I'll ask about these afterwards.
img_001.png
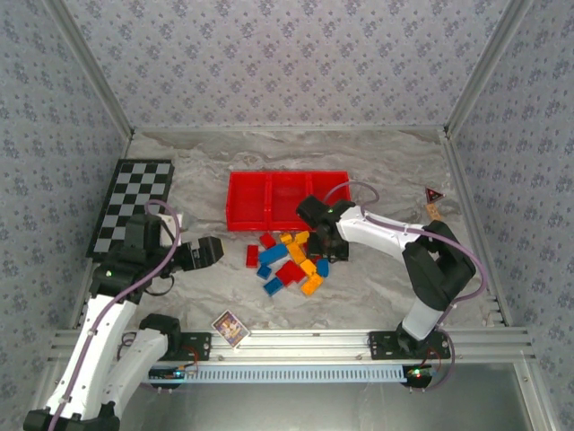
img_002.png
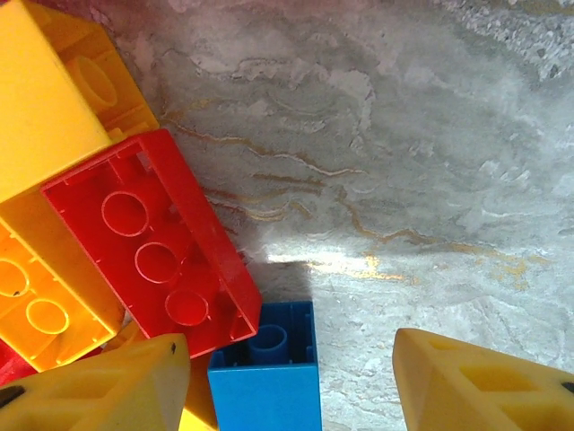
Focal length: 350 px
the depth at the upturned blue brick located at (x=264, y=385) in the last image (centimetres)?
Somewhere near 9.9 centimetres.
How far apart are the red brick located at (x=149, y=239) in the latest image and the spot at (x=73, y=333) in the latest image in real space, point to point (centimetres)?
They're about 4.3 centimetres apart.
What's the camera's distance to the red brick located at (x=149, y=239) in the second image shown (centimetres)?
It's 9.5 centimetres away.
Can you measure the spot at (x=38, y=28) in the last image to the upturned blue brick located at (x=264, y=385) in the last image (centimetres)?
They're about 10.0 centimetres apart.
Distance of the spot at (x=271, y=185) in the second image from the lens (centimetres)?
Approximately 11.2 centimetres.
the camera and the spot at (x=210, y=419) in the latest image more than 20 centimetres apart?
no
